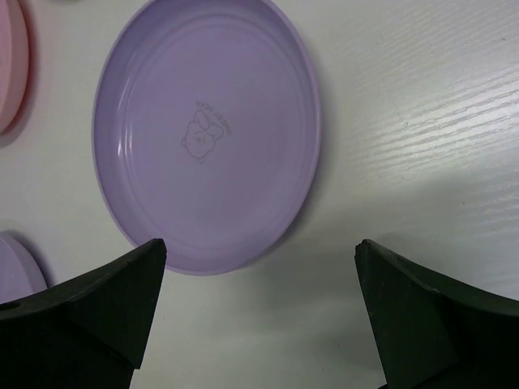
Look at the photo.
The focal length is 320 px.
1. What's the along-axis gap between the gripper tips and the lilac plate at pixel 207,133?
11.1 centimetres in the pointing direction.
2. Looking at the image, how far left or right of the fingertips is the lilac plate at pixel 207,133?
For the lilac plate at pixel 207,133: 3.9 centimetres left.
